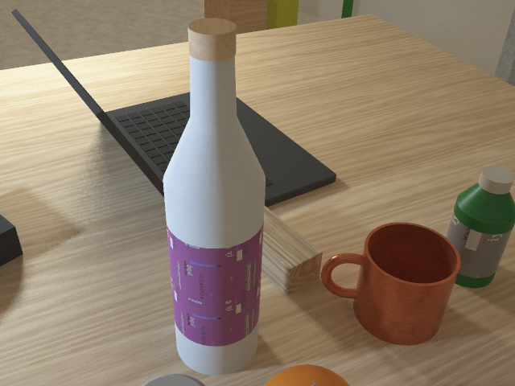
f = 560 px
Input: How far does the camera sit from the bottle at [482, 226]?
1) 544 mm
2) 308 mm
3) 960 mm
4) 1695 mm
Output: 1)
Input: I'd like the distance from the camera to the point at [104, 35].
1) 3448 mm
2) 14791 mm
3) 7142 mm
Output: 1)
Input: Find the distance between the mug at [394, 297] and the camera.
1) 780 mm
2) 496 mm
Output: 2)
